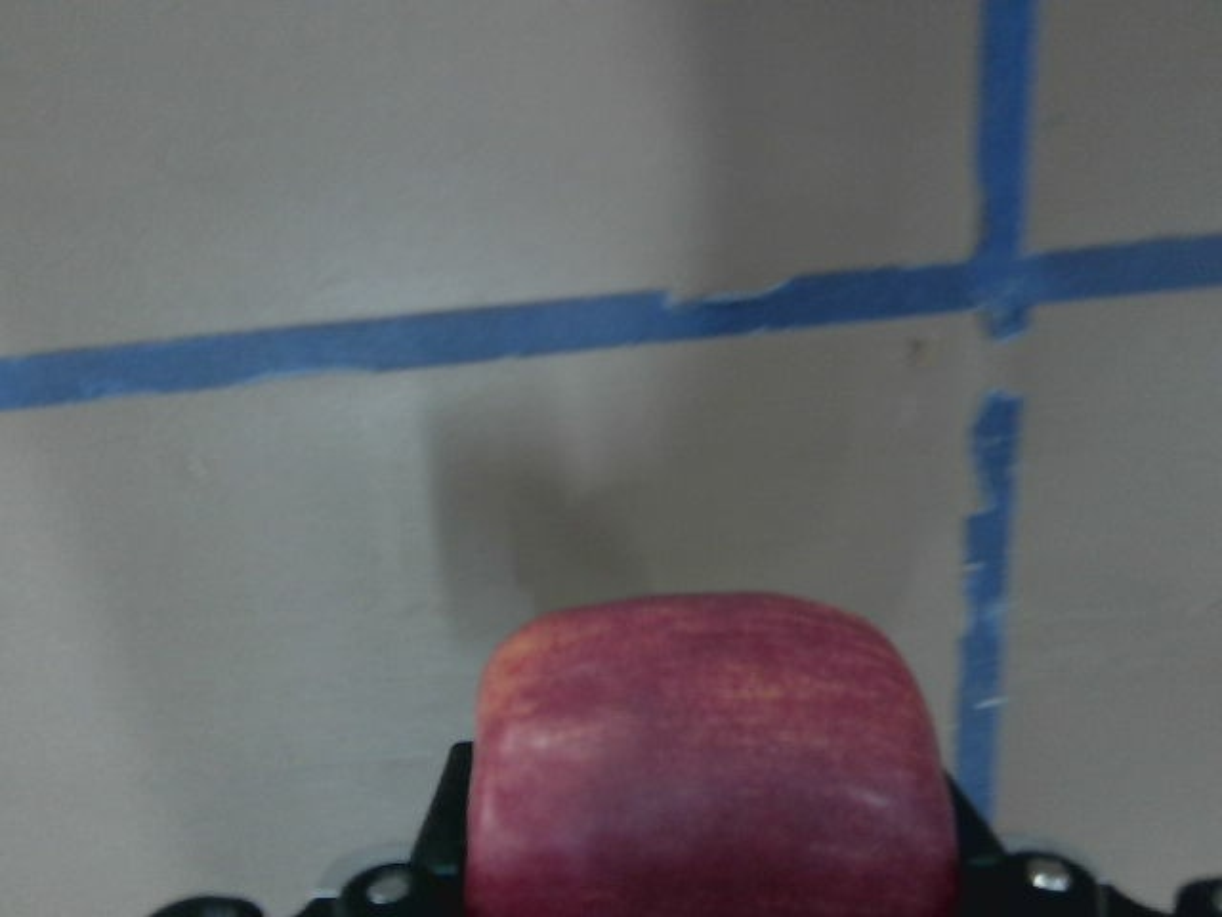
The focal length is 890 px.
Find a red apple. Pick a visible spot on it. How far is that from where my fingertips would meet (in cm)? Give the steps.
Where the fingertips would meet: at (684, 779), depth ≈ 16.0 cm
Red apple: at (701, 755), depth ≈ 12.1 cm
Ahead = object depth - fingertip depth = 12.1 - 16.0 = -3.9 cm
Right of the fingertips ≈ -0.1 cm
Down from the fingertips ≈ -1.7 cm
Straight-line distance = √(ahead² + right² + down²) = √((-3.9)² + (-0.1)² + (-1.7)²) = 4.3 cm
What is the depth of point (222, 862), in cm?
18.8
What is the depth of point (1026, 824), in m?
0.20
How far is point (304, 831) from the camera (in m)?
0.19
